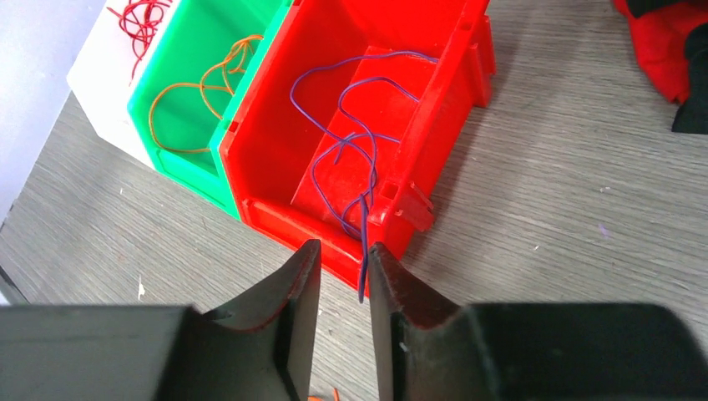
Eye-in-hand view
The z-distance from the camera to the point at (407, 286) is 3.7 inches.
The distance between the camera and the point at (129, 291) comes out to 13.7 inches.
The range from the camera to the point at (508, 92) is 9.2 inches.
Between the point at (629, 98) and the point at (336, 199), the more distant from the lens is the point at (336, 199).
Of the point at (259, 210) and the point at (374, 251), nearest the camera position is the point at (374, 251).
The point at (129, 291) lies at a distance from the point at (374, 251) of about 12.6 inches.
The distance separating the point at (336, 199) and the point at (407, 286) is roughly 6.9 inches.
